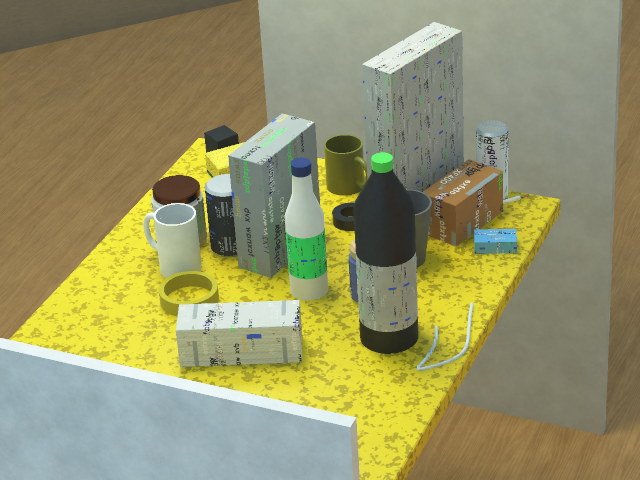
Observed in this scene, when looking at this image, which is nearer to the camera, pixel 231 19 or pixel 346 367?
pixel 346 367

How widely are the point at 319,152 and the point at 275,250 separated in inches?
28.66

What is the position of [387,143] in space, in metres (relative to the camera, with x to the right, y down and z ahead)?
(0.107, -0.153, 2.886)

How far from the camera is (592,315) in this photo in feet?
11.544

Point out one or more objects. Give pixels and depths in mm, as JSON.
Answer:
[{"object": "box", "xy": [495, 241], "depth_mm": 2901}]

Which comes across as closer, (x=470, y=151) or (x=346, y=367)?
(x=346, y=367)

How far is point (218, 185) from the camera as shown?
2900 millimetres

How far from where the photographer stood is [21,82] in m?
5.100

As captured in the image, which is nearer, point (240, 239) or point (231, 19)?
point (240, 239)

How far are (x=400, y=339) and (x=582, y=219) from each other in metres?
0.832

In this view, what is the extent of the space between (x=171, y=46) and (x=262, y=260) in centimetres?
245.7

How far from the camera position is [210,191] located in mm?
2888

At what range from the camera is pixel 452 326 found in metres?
2.752

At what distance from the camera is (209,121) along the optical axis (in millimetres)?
4852

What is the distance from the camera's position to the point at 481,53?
10.863ft

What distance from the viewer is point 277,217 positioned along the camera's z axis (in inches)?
112.42

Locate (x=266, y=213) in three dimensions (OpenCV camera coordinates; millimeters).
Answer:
(-83, -41, 2824)

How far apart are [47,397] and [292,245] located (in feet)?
1.735
